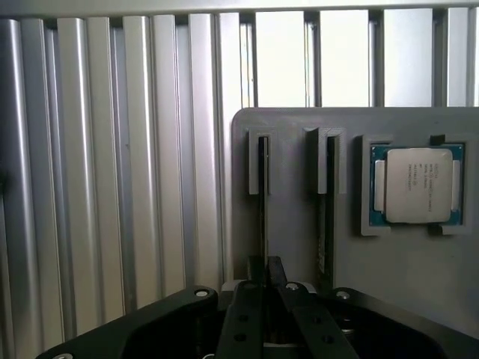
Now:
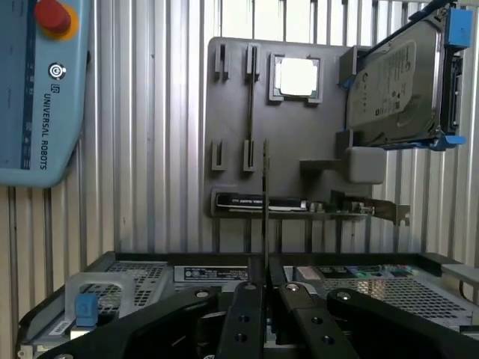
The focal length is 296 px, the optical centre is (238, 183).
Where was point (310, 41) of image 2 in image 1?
[433, 100]
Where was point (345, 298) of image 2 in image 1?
on the gripper
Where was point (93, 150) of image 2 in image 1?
[28, 331]
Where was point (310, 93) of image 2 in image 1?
[447, 218]
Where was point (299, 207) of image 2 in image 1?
out of view
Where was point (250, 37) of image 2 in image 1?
[312, 99]
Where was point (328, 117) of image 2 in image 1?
[475, 252]
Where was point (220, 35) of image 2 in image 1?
[254, 101]
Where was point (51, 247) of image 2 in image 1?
out of view
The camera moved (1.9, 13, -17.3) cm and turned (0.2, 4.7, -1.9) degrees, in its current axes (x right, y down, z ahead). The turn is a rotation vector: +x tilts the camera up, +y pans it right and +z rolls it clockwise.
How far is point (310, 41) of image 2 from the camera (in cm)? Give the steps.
Same point in image 1: (433, 100)
Lens distortion: small
With the camera's turn undone = (433, 100) rotated by (-0.2, -4.7, 1.9) degrees = (402, 111)
Shift in x = 402 - 310 = 92 px
Pixels from centre = 402 - 238 = 164 px
Depth = (focal length · move right - pixels from centre · move ahead) / shift = (296 · 1.9 - 164 · (-17.3)) / 92 = (562.4 - (-2837.2)) / 92 = 3399.6 / 92 = 37.0 cm
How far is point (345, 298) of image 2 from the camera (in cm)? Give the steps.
Same point in image 1: it moves with the camera, so can't triangulate
Depth ≈ 10.0 cm
